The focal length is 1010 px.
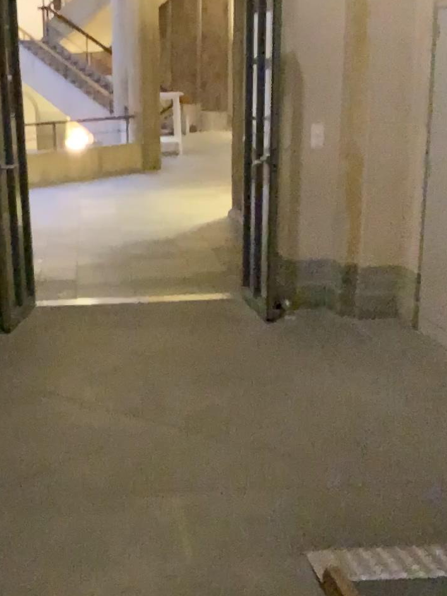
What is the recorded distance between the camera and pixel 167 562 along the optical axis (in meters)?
3.32

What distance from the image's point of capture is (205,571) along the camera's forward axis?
325 centimetres

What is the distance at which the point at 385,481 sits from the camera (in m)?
3.96

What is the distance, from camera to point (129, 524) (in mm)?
3601
